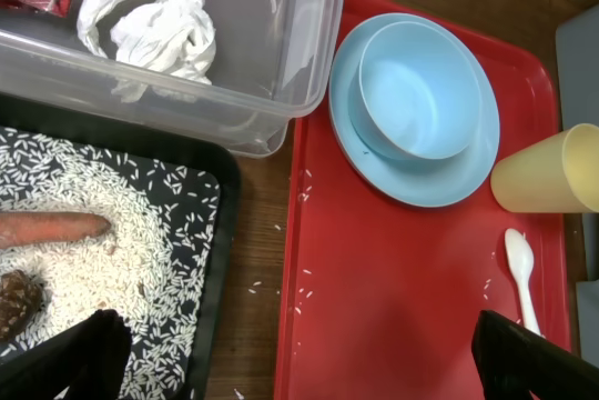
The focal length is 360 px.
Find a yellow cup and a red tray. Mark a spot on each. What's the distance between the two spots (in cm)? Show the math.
Yellow cup: pixel (562, 177), depth ≈ 28.7 cm
Red tray: pixel (400, 261), depth ≈ 32.0 cm
Difference across the image ≈ 14.2 cm
Depth difference = 32.0 - 28.7 = 3.3 cm
Straight-line distance = √(difference across the image² + depth difference²) = √(14.2² + 3.3²) = 14.6 cm
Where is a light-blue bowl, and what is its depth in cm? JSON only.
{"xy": [415, 92], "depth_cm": 35.0}
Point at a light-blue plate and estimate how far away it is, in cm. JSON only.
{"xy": [432, 182], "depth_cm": 33.8}
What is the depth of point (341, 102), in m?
0.320
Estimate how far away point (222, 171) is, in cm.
26.3
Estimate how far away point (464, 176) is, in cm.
34.4
